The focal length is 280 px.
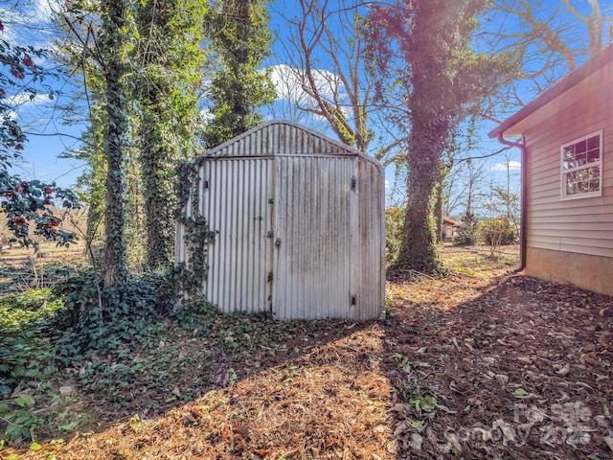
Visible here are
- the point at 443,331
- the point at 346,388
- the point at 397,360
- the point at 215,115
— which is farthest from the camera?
the point at 215,115

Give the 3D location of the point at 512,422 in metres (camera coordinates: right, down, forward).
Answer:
(1.56, 1.45, 2.10)

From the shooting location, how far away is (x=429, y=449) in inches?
73.3

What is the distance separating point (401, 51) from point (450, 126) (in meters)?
2.22

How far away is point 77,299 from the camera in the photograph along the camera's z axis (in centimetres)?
359

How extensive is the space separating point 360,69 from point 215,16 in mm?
5861

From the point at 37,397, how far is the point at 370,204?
4091 mm

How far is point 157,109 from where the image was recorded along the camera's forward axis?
6500mm

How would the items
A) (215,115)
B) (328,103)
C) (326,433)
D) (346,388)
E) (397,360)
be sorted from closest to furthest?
(326,433) < (346,388) < (397,360) < (215,115) < (328,103)

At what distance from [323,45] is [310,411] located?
12.1 m

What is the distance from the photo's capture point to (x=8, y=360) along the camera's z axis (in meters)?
2.62

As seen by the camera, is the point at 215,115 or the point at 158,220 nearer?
the point at 158,220

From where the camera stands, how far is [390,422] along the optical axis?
2125 millimetres

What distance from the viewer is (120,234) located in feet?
13.0

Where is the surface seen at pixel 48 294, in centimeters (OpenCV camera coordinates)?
(-453, 114, 488)

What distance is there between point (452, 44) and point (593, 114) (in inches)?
134

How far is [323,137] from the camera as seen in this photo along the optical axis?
4.18m

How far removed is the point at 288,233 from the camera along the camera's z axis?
4.08 metres

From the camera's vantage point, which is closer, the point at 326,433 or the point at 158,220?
the point at 326,433

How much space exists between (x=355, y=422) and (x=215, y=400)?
1218 millimetres

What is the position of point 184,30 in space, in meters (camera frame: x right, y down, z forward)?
(-2.83, -4.63, 6.45)

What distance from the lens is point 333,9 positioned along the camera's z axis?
28.7ft

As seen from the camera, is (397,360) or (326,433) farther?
(397,360)
